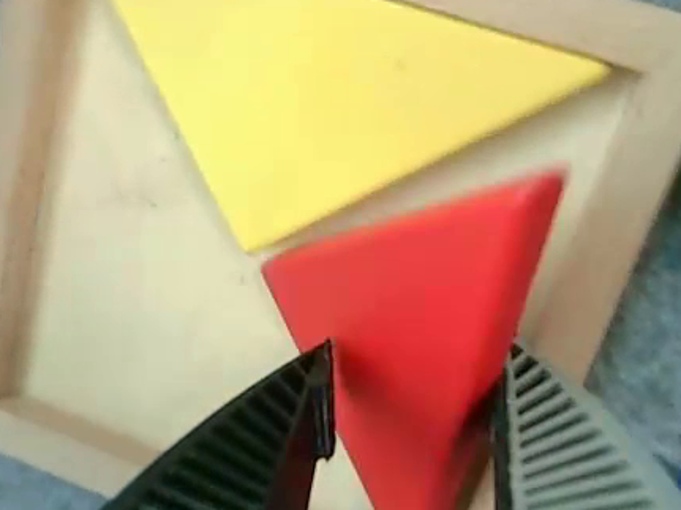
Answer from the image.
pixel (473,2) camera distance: 11 centimetres.
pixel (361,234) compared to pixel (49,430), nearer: Pixel (361,234).
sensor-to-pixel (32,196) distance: 15 centimetres.
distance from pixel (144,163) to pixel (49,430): 6 centimetres.
